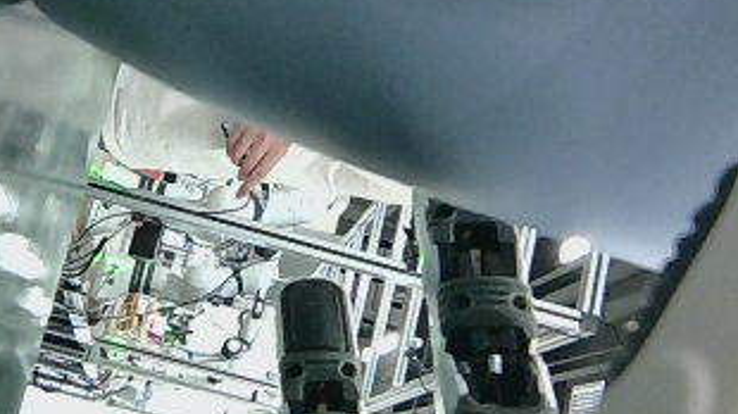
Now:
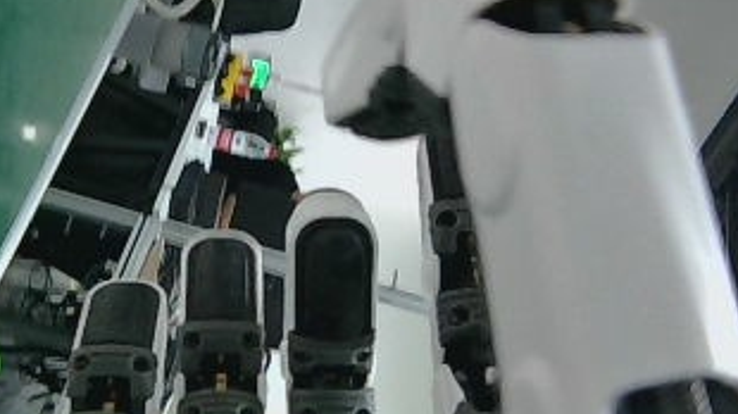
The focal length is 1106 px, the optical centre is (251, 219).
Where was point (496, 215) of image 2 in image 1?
moved
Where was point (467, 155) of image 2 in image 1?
moved
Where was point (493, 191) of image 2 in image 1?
moved
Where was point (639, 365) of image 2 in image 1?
moved
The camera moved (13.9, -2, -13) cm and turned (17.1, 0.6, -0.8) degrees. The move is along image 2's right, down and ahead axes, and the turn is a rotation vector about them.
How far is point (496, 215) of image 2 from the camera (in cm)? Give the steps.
Same point in image 1: it moved, so can't triangulate
Estimated depth: about 11.7 cm
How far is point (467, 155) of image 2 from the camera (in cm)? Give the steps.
Same point in image 1: it moved, so can't triangulate
Estimated depth: about 12.1 cm
